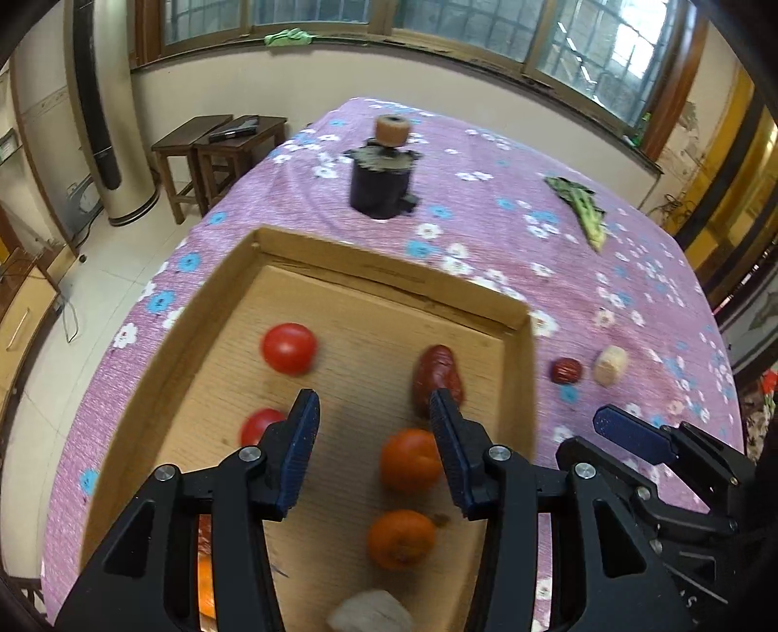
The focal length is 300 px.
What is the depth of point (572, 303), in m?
0.239
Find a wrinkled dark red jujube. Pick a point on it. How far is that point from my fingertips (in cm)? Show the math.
Where the fingertips would meet: pixel (374, 397), depth ≈ 13.1 cm
Wrinkled dark red jujube: pixel (435, 375), depth ≈ 16.2 cm
Forward = object depth − fingertip depth = 16.2 − 13.1 = 3.1 cm
Right of the fingertips ≈ 3.4 cm
Down from the fingertips ≈ -0.4 cm
Total distance = √(forward² + right² + down²) = √(3.1² + 3.4² + (-0.4)²) = 4.6 cm
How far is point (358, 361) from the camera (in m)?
0.186
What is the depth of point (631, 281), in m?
0.304
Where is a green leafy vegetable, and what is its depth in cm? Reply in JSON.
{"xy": [581, 207], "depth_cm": 35.1}
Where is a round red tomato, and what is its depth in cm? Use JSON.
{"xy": [290, 348], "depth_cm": 16.0}
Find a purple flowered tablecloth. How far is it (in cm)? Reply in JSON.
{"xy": [511, 146], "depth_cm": 47.0}
